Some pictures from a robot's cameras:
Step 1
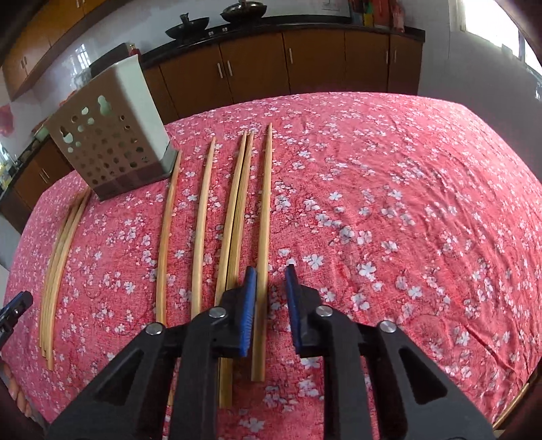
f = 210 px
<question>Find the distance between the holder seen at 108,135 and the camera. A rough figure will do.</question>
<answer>about 155 mm</answer>
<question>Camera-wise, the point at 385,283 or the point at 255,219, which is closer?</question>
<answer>the point at 385,283</answer>
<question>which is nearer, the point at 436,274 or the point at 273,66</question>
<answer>the point at 436,274</answer>
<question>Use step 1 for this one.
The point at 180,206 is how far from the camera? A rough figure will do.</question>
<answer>about 184 mm</answer>
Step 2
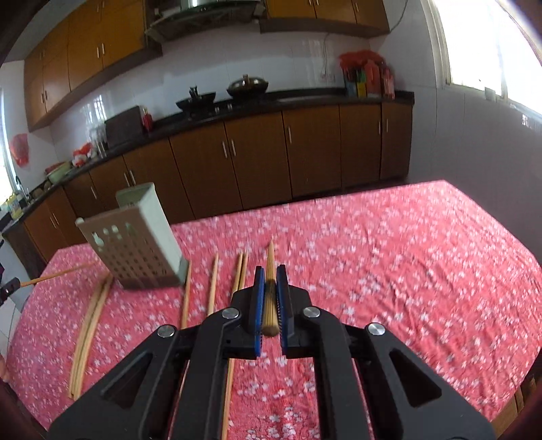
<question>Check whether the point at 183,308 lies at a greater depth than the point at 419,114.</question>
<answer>no</answer>
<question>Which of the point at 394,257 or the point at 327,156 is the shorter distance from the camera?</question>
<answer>the point at 394,257</answer>
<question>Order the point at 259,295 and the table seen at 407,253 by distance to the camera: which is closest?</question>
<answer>the point at 259,295</answer>
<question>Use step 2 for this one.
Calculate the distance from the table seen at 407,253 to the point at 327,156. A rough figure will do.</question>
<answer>about 1312 mm</answer>
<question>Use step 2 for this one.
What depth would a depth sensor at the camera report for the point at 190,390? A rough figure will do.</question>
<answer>about 38 mm</answer>
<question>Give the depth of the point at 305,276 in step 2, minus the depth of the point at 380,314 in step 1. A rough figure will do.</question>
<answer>170 mm</answer>
